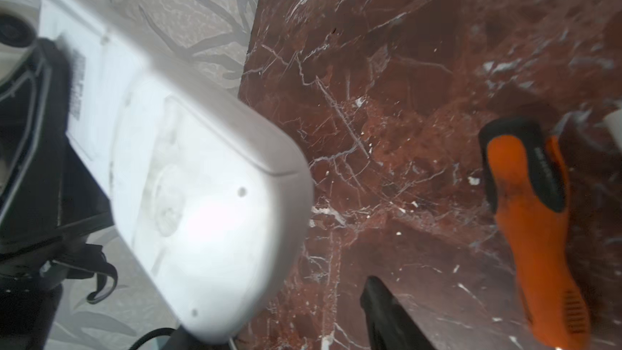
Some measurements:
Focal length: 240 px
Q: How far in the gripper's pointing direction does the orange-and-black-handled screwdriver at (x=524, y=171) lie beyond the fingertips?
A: approximately 1.5in
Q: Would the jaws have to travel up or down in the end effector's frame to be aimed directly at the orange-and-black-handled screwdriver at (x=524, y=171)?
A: up
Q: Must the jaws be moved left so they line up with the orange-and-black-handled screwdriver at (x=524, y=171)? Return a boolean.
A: false
